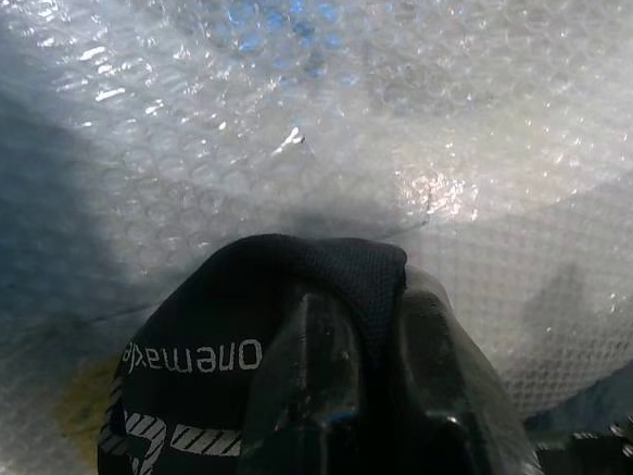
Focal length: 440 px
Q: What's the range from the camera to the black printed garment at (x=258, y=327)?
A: 10.3 cm.
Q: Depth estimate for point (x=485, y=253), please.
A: 20.0 cm.
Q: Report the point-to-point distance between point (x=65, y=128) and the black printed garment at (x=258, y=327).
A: 8.5 cm.
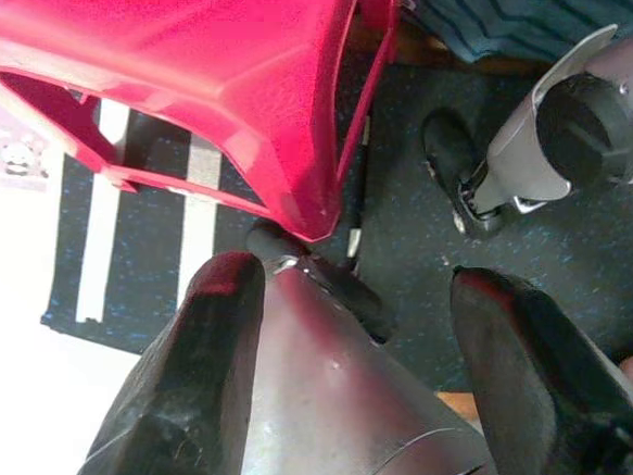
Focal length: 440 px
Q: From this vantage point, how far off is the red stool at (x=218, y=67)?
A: 21.1 cm.
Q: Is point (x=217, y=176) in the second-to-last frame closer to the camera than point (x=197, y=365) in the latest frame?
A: No.
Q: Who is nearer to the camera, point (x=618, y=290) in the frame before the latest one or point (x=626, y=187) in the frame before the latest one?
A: Point (x=626, y=187) in the frame before the latest one.
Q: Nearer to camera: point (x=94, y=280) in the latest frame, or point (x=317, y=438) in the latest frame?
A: Point (x=317, y=438) in the latest frame.
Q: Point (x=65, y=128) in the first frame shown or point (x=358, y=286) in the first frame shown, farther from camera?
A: Point (x=65, y=128) in the first frame shown.
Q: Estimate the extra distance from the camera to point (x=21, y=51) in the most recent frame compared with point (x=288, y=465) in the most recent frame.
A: 9.8 cm.
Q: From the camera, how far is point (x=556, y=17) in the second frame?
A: 48.4 cm.
